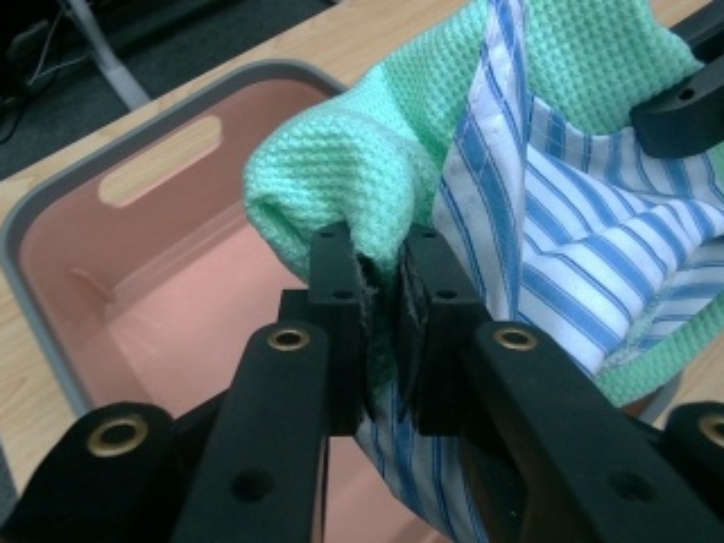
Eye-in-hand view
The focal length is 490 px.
the spot at pixel (444, 297) depth (from camera): 0.083 m
the spot at pixel (331, 204)-the spot at pixel (562, 188) closer to camera: The spot at pixel (331, 204)
depth to the spot at pixel (388, 435): 0.102 m
the spot at pixel (458, 150) depth from viewpoint: 0.104 m
